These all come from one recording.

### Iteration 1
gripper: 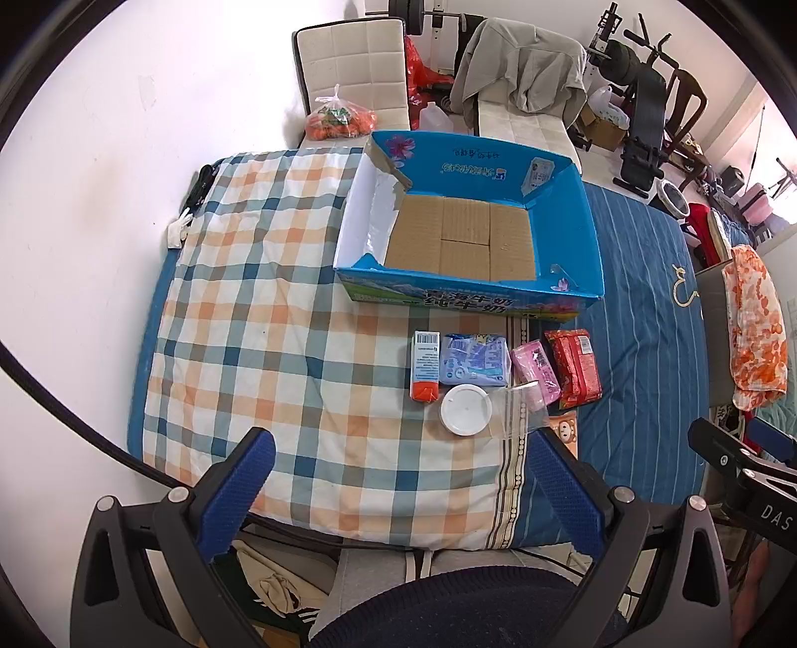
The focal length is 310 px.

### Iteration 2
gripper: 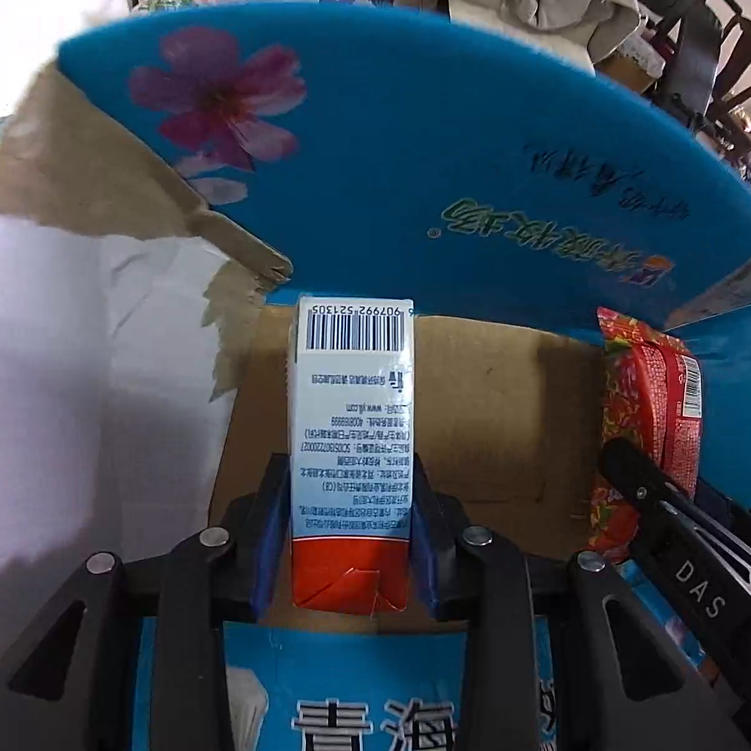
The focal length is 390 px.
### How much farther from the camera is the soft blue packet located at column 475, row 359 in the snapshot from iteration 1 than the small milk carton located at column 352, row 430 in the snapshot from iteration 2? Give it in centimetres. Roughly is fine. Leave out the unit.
30

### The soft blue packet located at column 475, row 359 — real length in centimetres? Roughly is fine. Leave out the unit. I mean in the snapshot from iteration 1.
9

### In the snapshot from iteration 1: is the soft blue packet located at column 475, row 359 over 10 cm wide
no

